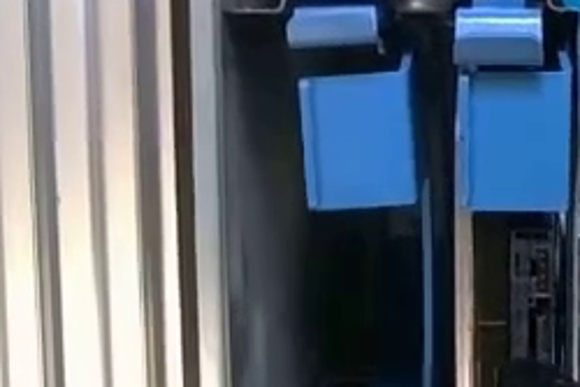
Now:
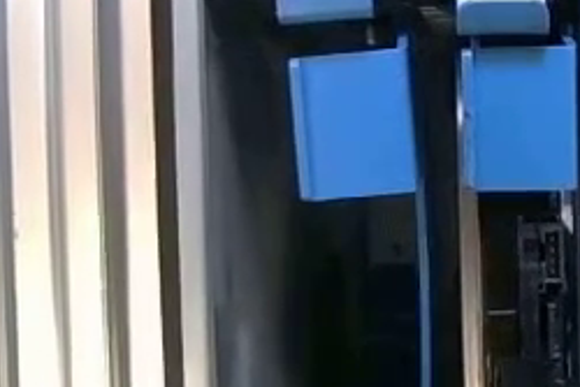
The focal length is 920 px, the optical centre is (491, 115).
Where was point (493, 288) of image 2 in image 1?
[483, 301]
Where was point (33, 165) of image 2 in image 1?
[74, 135]
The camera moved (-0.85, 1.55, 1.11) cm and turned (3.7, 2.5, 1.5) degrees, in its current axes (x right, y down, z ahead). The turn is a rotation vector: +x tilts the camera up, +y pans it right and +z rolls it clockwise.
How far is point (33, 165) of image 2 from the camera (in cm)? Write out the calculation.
Same point in image 1: (74, 135)
Lens distortion: small
With the camera's turn undone = (74, 135) rotated by (-3.7, -2.5, -1.5) degrees = (24, 207)
Disparity in y = 207 - 165 = 42 px
Pixels from centre = 207 - 115 = 92 px
Depth = (focal length * move down - pixels from centre * move ahead) / disparity = (920 * 1.55 - 92 * 1.11) / 42 = (1426 - 102.12) / 42 = 1323.88 / 42 = 31.5 cm
